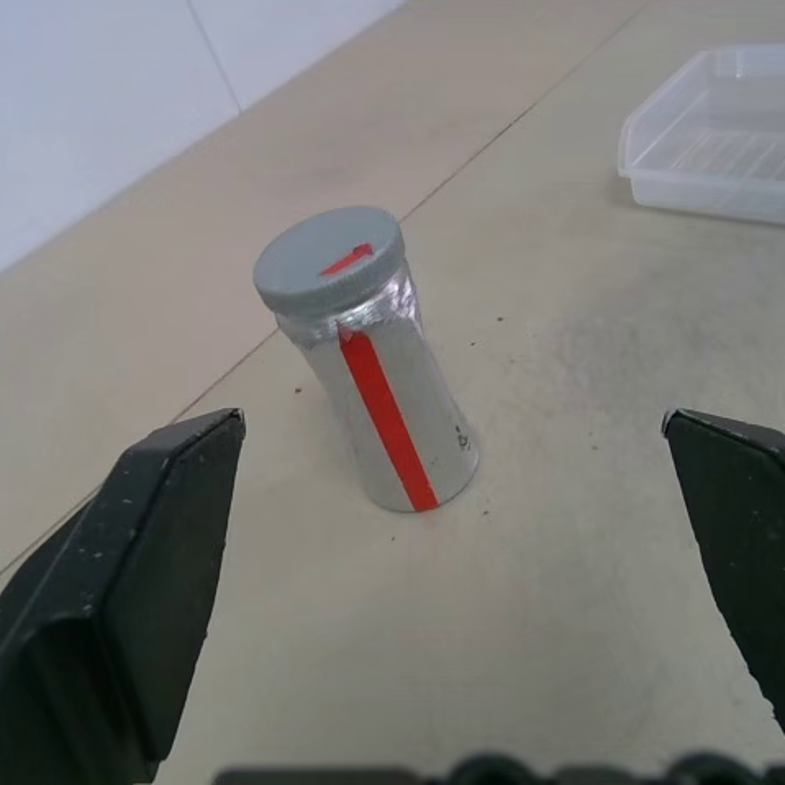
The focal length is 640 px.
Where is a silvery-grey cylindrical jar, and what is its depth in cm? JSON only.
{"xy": [335, 281], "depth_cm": 19.5}
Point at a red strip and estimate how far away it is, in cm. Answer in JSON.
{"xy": [356, 346], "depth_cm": 21.0}
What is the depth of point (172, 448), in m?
0.078
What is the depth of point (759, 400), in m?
0.246
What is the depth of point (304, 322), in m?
0.203
